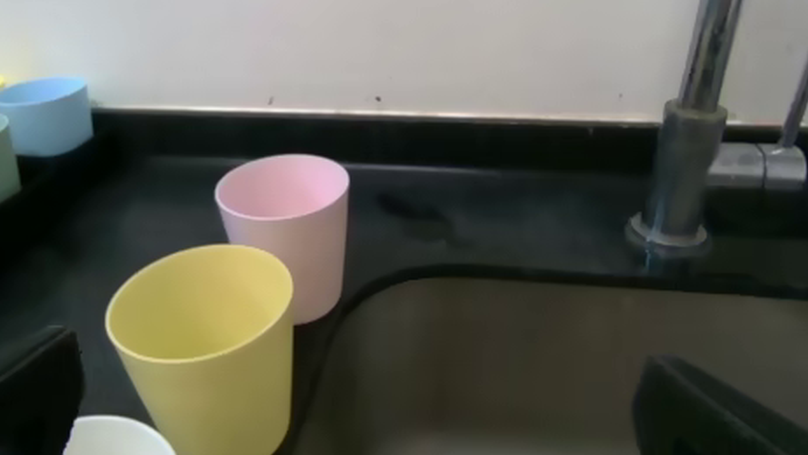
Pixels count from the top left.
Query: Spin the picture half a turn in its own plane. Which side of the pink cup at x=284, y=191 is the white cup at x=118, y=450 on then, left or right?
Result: Right
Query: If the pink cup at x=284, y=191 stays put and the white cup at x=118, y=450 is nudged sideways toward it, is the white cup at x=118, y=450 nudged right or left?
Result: Right
